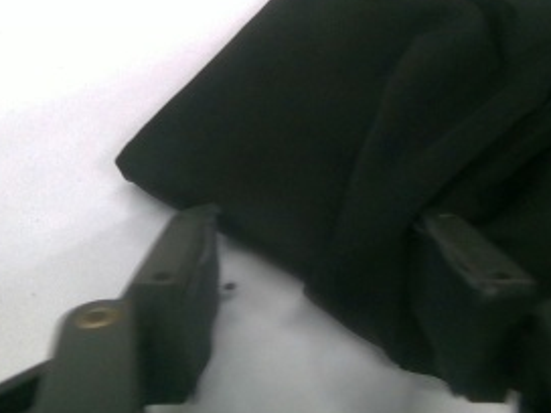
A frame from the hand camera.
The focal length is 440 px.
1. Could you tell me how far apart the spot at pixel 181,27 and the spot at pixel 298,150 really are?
That's roughly 71mm.
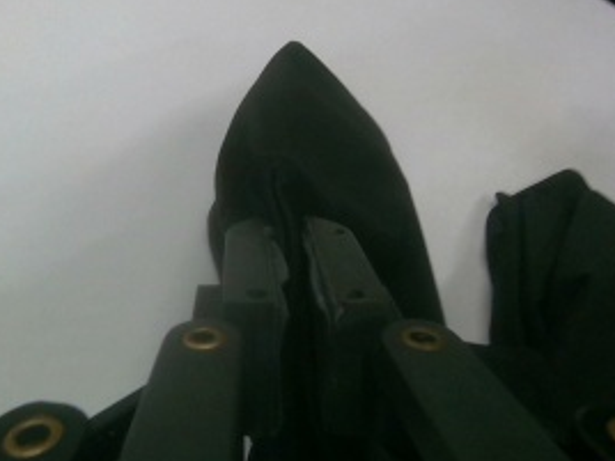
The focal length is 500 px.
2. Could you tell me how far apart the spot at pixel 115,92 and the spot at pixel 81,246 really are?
That's roughly 94mm.
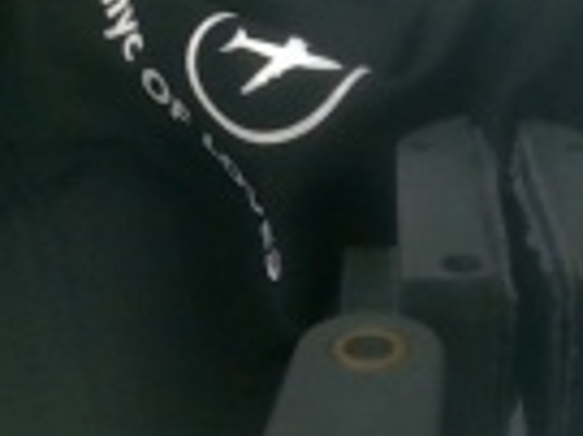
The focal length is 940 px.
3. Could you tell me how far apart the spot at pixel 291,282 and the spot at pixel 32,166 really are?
That's roughly 50mm.
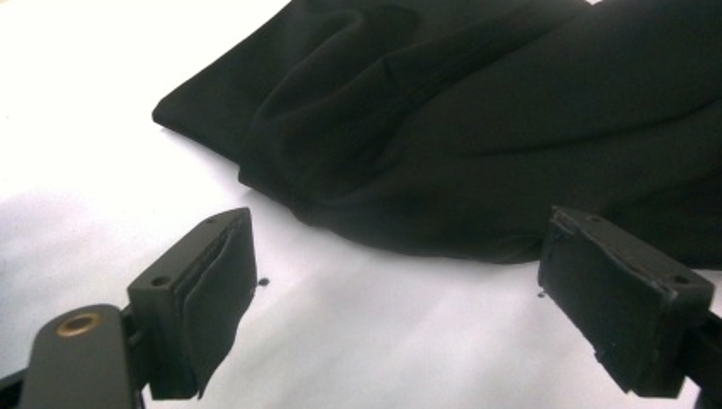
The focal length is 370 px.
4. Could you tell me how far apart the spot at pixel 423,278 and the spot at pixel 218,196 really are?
That's roughly 88mm.
